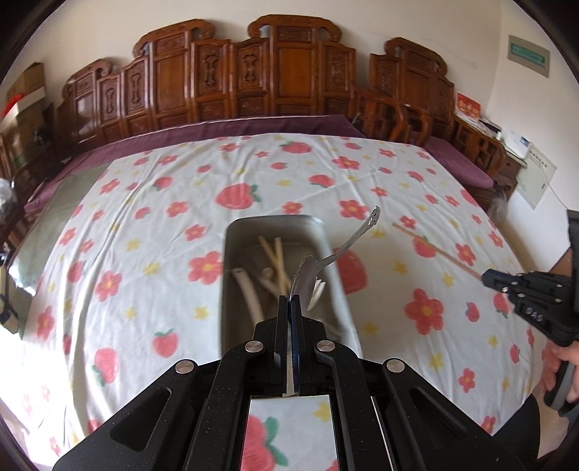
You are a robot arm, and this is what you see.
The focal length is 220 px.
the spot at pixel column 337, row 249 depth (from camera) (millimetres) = 320
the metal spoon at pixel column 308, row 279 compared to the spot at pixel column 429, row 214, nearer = metal spoon at pixel column 308, row 279
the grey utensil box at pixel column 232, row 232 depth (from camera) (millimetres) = 271
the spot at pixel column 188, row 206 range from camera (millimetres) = 372
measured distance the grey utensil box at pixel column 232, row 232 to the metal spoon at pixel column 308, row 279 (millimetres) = 139
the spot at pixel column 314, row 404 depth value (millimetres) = 184
